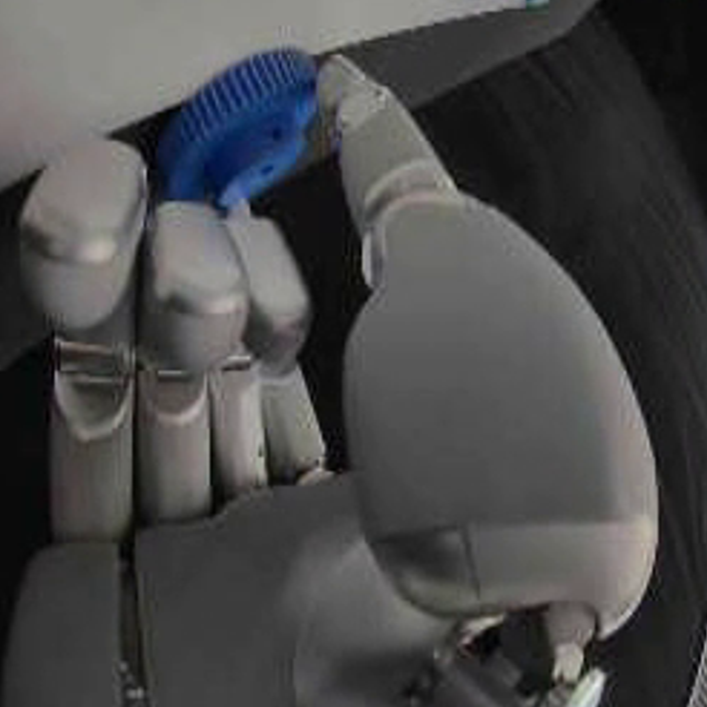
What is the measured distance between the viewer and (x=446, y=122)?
0.840 m

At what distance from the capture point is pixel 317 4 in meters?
0.093

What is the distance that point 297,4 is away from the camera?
87 millimetres

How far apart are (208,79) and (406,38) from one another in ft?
0.374

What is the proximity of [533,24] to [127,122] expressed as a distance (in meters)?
0.380

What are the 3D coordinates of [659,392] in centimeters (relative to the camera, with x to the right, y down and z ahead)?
(98.0, 14.8, 103.5)

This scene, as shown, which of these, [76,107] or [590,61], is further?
[590,61]

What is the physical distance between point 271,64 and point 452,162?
80.8 cm

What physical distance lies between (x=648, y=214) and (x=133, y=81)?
5.658ft

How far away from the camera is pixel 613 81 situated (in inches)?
55.14

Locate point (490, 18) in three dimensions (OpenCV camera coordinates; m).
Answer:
(0.096, -0.174, 0.207)

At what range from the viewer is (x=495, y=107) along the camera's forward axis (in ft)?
3.081

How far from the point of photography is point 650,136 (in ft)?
4.798

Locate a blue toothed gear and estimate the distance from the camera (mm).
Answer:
(239, 122), 101 mm

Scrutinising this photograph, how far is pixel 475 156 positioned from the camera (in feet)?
2.807

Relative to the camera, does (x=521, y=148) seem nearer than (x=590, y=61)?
Yes

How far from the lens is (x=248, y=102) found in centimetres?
9.6

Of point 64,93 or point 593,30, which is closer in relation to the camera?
point 64,93
